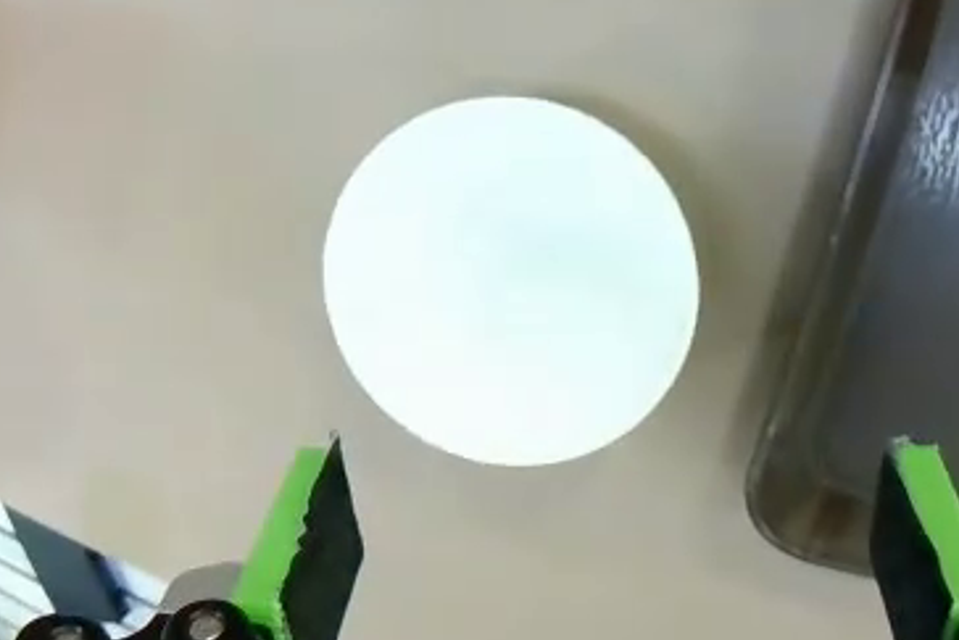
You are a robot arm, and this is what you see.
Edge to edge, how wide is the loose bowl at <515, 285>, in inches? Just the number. 4.4
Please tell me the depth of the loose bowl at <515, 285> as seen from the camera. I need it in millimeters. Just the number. 274
